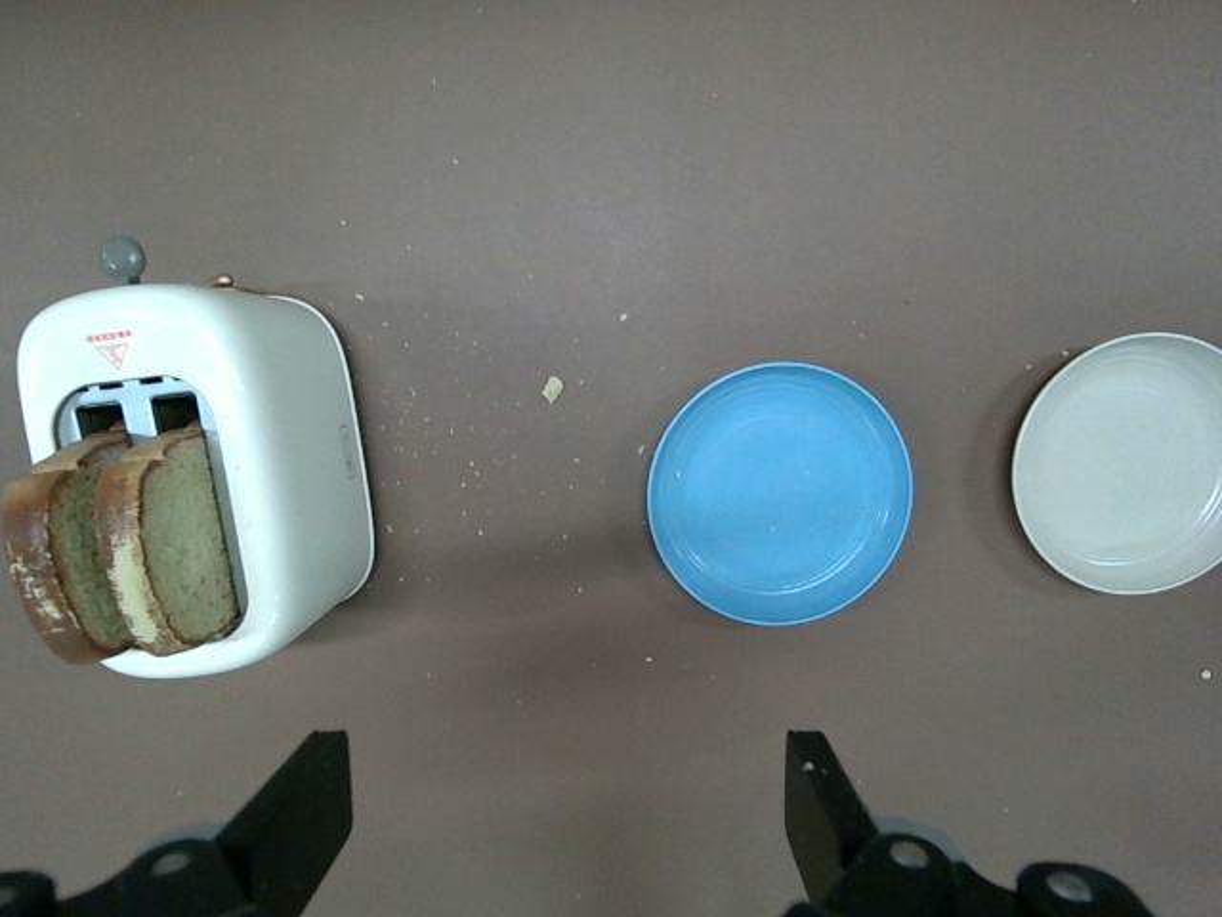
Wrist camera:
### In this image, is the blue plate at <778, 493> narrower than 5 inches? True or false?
false

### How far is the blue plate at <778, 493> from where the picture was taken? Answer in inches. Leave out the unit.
22.4

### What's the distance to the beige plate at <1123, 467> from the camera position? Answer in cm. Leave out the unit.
56.6

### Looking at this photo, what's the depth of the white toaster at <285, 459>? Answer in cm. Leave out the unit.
43.0

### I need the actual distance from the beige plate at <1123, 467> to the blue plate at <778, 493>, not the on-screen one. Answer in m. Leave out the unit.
0.268

